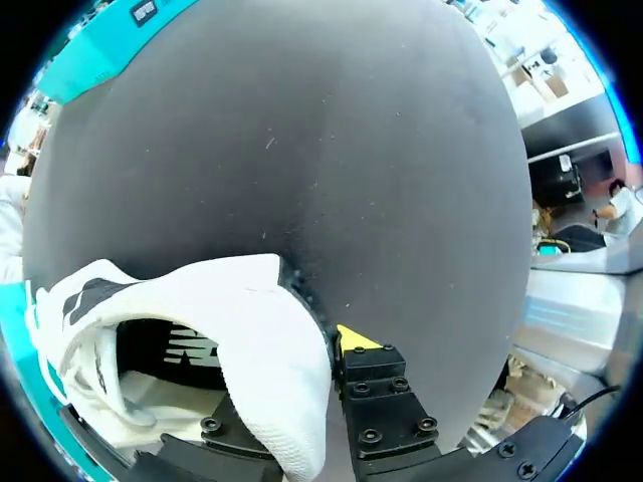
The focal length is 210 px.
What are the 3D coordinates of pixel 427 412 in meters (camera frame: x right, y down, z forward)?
(0.123, 0.190, 0.163)

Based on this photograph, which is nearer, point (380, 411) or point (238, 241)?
point (380, 411)

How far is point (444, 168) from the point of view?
165 millimetres

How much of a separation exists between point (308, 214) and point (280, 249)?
3.2cm

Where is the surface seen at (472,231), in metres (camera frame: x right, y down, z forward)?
(0.149, -0.014, 0.168)

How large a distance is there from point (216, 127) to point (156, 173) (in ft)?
0.216

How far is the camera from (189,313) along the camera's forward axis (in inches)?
2.82

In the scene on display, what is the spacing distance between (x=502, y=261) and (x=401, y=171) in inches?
6.39

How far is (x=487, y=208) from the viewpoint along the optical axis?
0.172 m

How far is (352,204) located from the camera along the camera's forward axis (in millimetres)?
154

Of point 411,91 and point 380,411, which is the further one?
point 411,91

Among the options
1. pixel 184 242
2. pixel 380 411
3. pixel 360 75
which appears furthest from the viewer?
pixel 360 75

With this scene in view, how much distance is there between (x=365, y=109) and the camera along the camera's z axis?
15.7 centimetres

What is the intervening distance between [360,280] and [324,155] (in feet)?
0.323

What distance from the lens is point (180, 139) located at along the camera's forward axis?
0.137m

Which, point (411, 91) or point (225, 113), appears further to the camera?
point (411, 91)

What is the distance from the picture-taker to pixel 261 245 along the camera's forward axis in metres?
0.145

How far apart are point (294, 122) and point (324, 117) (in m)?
0.024

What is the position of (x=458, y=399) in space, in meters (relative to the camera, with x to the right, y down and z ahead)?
(0.172, 0.190, 0.169)

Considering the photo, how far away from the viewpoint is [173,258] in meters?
0.136

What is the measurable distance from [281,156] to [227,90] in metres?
0.094

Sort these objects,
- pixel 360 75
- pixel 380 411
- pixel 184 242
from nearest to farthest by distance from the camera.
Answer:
pixel 380 411 → pixel 184 242 → pixel 360 75

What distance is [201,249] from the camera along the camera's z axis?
5.50 inches
